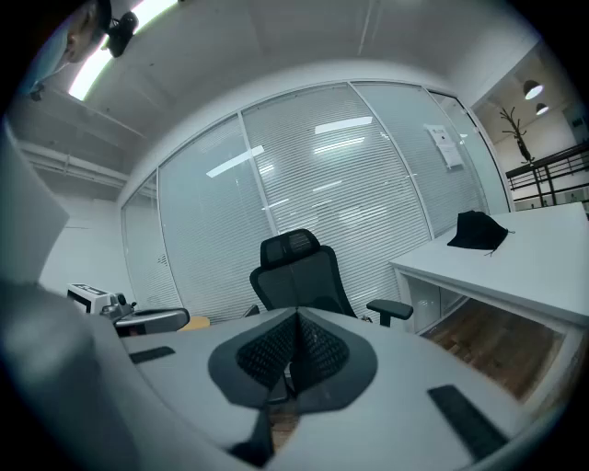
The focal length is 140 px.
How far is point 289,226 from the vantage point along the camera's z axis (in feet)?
2.96

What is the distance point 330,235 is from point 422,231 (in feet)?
2.25

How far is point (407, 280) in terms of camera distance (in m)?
0.74

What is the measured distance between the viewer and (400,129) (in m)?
0.79

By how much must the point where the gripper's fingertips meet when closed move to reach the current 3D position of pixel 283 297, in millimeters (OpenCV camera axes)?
(-60, 286, 624)

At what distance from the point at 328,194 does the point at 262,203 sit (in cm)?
44.2

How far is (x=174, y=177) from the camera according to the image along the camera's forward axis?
103.5cm

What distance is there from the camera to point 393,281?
813mm

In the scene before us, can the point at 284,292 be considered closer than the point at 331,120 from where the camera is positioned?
Yes

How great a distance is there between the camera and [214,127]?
1003 mm

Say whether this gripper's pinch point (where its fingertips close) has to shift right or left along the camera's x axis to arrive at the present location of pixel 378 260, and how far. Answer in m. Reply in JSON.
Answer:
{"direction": "right", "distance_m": 0.551}

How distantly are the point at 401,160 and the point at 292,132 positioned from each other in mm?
844

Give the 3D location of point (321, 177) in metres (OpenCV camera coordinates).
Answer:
(0.171, -0.398, 0.880)

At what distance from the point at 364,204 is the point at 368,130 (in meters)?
0.61

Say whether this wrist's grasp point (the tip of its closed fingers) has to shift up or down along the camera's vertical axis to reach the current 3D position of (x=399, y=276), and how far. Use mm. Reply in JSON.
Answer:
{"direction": "down", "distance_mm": 203}

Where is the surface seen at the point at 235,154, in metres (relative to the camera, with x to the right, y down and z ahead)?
(-0.485, -0.656, 0.959)

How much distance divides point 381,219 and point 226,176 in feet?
3.81

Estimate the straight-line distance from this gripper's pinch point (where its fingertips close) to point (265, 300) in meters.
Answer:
0.68

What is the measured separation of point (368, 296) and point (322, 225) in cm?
57.3

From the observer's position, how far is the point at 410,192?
0.80 m

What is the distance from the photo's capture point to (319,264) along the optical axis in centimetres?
81.2

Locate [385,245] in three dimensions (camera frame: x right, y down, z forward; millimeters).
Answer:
(588, 58, 826)

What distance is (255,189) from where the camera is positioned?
3.052ft

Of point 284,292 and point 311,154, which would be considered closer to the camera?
point 284,292
